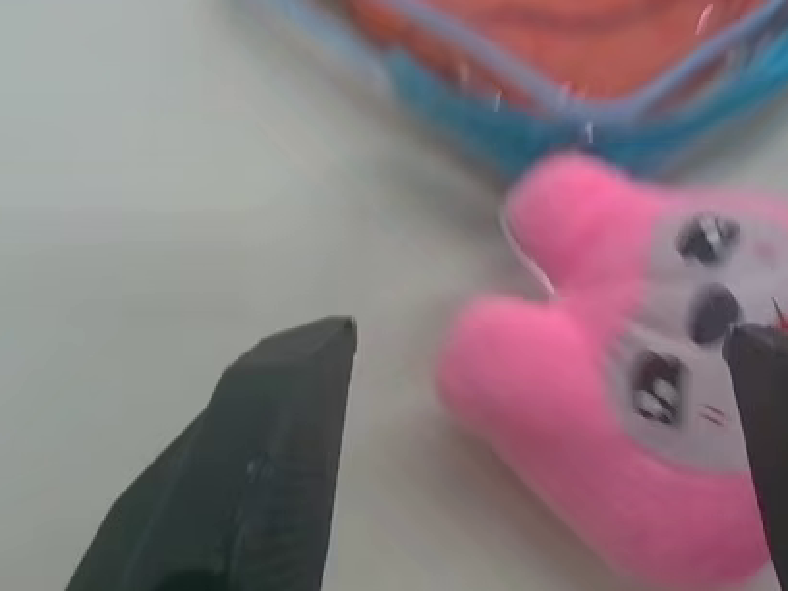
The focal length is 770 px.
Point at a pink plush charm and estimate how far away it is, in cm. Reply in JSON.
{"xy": [597, 385], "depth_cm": 16.5}
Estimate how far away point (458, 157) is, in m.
0.221
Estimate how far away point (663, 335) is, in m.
0.165
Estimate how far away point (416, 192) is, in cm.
21.7
